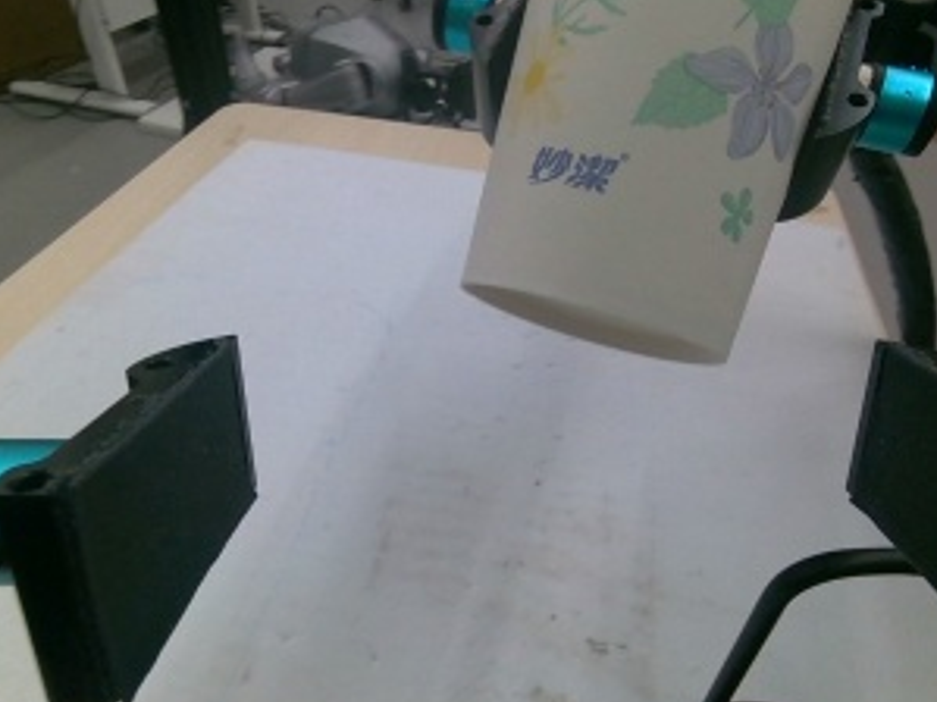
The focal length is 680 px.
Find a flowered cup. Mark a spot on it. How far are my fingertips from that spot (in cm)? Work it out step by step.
Where the fingertips would meet: at (550, 397), depth ≈ 11.2 cm
Flowered cup: at (665, 70), depth ≈ 11.2 cm
Ahead = object depth - fingertip depth = 11.2 - 11.2 = 0.0 cm
Right of the fingertips ≈ 1.9 cm
Down from the fingertips ≈ -5.4 cm
Distance = √(ahead² + right² + down²) = √(0.0² + 1.9² + (-5.4)²) = 5.7 cm
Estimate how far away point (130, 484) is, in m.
0.069
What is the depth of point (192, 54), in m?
1.215
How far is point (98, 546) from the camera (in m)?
0.064
